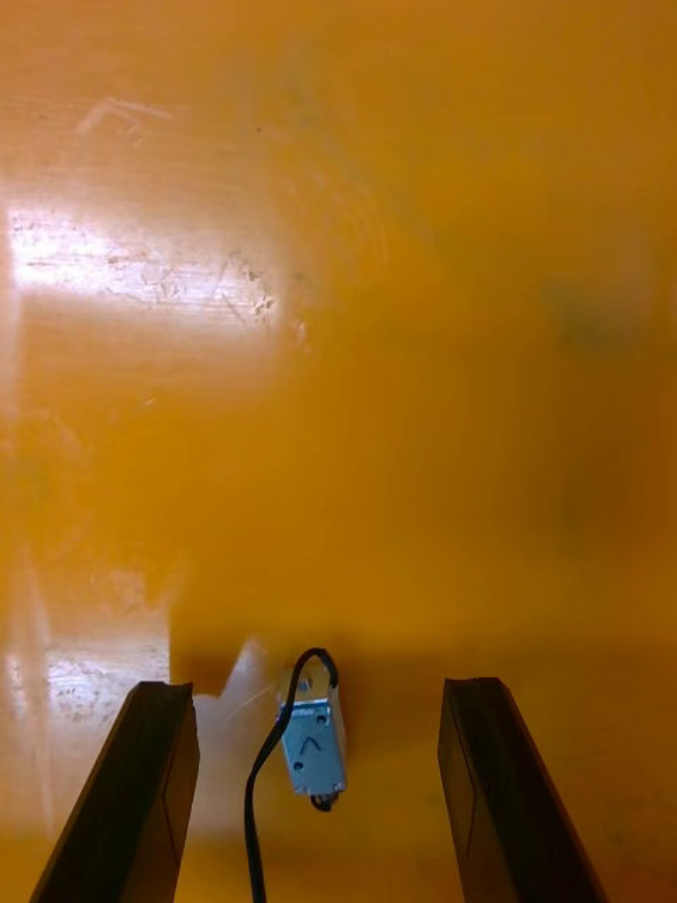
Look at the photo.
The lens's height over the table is 3.7 in.
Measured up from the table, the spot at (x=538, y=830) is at 1.5 in.
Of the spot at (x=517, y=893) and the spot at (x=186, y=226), the spot at (x=186, y=226) is lower.
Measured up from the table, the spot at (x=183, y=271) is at 0.0 in.
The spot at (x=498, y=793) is 1.3 in above the table.
